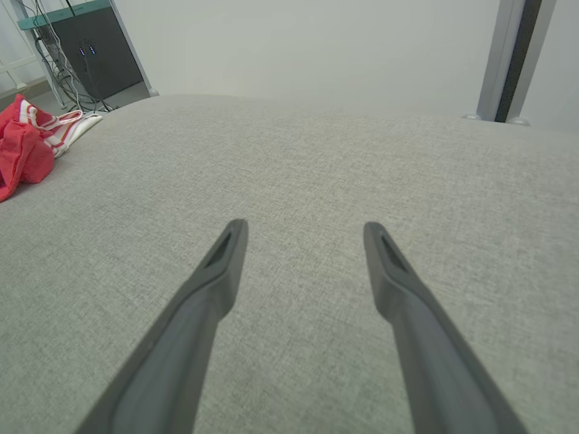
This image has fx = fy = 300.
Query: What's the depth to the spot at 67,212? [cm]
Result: 26.1
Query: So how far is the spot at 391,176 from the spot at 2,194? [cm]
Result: 38.1
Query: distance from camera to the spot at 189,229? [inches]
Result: 8.2
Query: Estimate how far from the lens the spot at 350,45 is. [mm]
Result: 574
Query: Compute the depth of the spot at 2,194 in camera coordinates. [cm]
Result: 30.9
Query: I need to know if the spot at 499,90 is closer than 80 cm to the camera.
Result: yep
